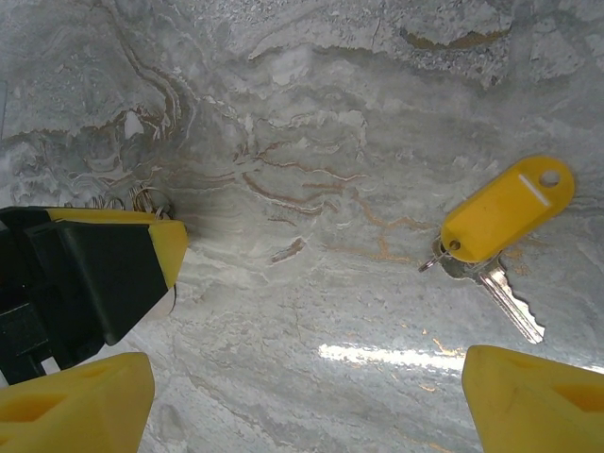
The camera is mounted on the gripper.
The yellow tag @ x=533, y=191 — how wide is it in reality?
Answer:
0.9 inches.
